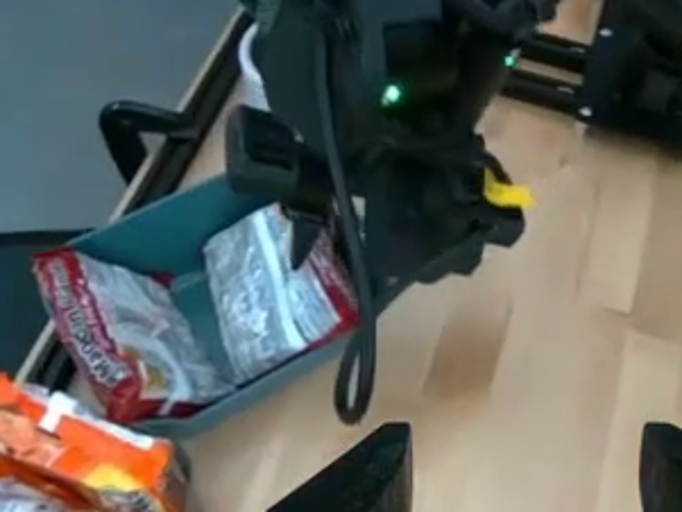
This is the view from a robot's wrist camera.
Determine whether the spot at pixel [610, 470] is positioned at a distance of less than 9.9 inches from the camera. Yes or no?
no
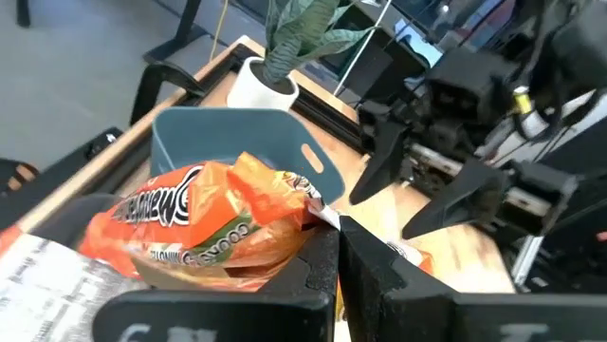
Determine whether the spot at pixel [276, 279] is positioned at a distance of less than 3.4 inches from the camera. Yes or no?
yes
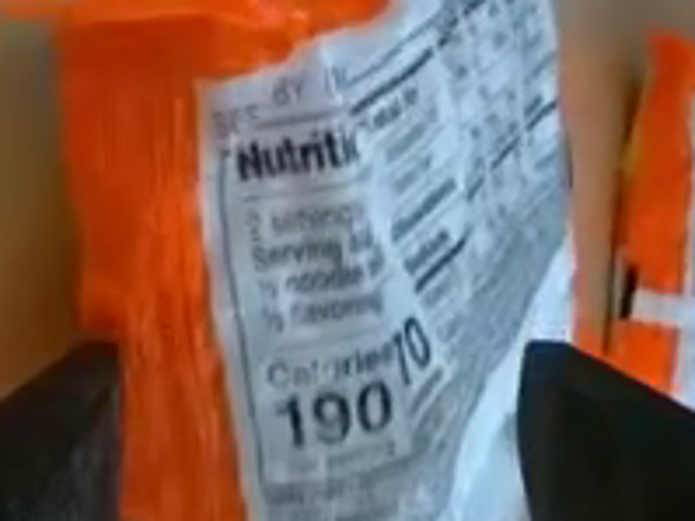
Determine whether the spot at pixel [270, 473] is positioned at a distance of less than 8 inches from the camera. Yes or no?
yes
